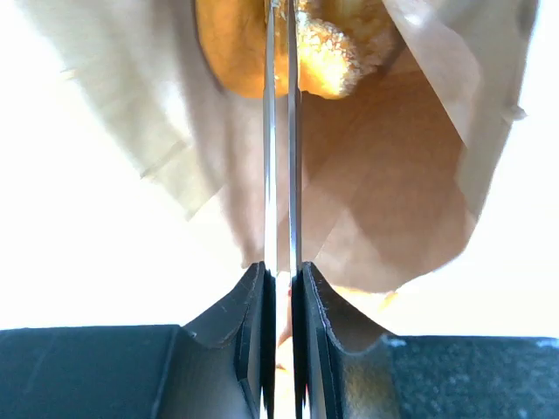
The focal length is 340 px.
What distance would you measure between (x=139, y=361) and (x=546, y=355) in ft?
0.129

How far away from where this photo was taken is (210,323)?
79mm

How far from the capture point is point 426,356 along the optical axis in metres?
0.033

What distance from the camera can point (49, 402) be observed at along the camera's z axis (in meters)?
0.030

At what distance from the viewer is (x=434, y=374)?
0.032 meters

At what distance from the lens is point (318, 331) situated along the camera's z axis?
0.077 meters

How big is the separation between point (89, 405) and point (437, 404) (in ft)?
0.101

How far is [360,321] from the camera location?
3.25 inches

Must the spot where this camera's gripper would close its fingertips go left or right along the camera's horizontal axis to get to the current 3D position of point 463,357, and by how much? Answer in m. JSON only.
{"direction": "right", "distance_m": 0.018}

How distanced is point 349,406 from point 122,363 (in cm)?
3.5

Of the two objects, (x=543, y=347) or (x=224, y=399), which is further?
(x=224, y=399)

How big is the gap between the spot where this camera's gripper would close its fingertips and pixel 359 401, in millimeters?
105

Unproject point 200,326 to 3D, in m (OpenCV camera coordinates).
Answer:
(-0.019, 0.025, 0.077)

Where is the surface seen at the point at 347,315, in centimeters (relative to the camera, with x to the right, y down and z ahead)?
(1.5, 2.5, 8.7)

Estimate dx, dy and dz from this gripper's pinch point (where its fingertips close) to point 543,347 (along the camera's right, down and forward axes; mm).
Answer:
(27, -5, -116)

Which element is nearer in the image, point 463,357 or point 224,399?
point 463,357

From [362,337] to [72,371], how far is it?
55 mm

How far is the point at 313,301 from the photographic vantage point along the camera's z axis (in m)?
0.098

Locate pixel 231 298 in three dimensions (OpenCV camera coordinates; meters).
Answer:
(-0.016, 0.024, 0.098)

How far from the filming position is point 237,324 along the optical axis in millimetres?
80

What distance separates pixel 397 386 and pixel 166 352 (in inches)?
0.87

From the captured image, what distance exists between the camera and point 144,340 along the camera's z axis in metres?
0.034
